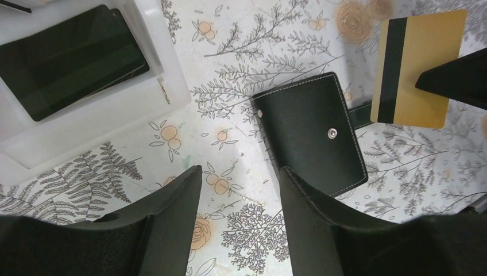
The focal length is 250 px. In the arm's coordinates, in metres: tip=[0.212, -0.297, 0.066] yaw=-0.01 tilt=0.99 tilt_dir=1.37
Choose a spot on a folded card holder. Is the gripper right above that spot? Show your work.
Folded card holder: at (313, 132)
Spot straight below the gripper: (222, 169)
Error right in the image: about 0.074 m
Error up in the image: about 0.032 m
Image right, in the arm's axes = (cos(yaw), sin(yaw)) = (cos(-0.01), sin(-0.01)) = (1.000, -0.010)
Image up, in the arm's axes = (-sin(yaw), cos(yaw)) = (0.010, 1.000)
Move = error right * image right + error up * image up = 0.074 * (1.000, -0.010) + 0.032 * (0.010, 1.000) = (0.074, 0.031) m
Target = tip + move = (0.212, -0.297) + (0.074, 0.031) = (0.286, -0.266) m
Distance to move = sqrt(0.074^2 + 0.031^2) = 0.080 m
Lined up (within 0.02 m)? 0.080 >= 0.02, so no
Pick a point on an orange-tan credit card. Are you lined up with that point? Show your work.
Orange-tan credit card: at (417, 69)
Spot straight below the gripper: (222, 169)
Error right in the image: about 0.141 m
Error up in the image: about 0.079 m
Image right, in the arm's axes = (cos(yaw), sin(yaw)) = (cos(-0.01), sin(-0.01)) = (1.000, -0.010)
Image up, in the arm's axes = (-sin(yaw), cos(yaw)) = (0.010, 1.000)
Move = error right * image right + error up * image up = 0.141 * (1.000, -0.010) + 0.079 * (0.010, 1.000) = (0.142, 0.078) m
Target = tip + move = (0.212, -0.297) + (0.142, 0.078) = (0.354, -0.219) m
Distance to move = sqrt(0.142^2 + 0.078^2) = 0.162 m
Lined up (within 0.02 m)? 0.162 >= 0.02, so no
